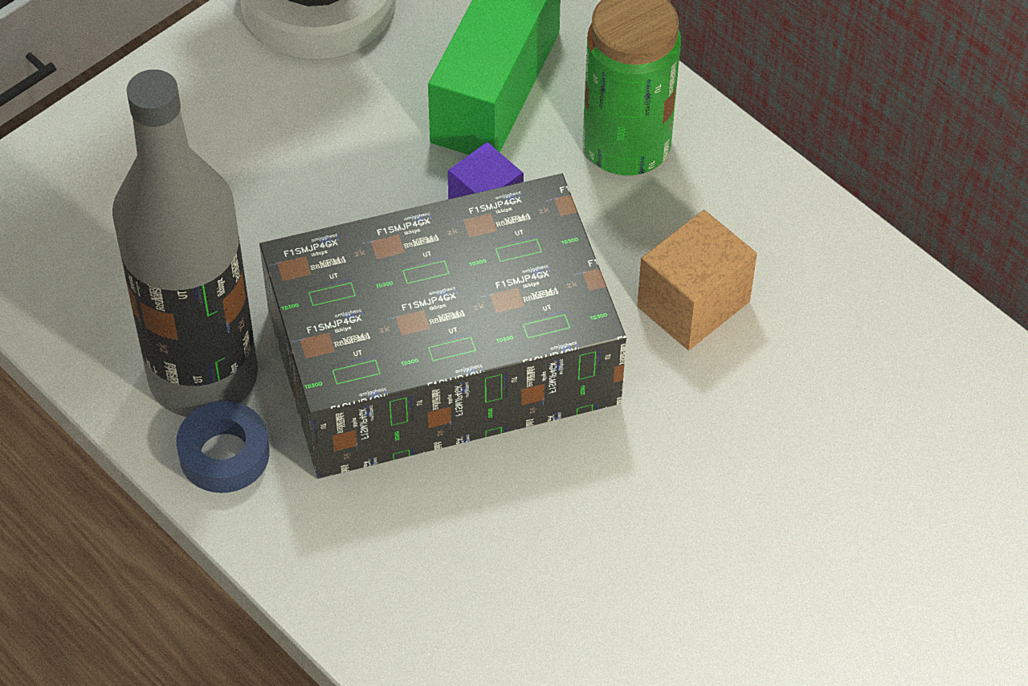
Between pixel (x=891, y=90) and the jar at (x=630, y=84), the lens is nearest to the jar at (x=630, y=84).
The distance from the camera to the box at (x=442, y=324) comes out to one hundred sixty-three centimetres.
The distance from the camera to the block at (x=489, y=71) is one hundred seventy-seven centimetres.
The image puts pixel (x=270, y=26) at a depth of one hundred eighty-four centimetres.
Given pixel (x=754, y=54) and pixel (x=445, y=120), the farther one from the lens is pixel (x=754, y=54).
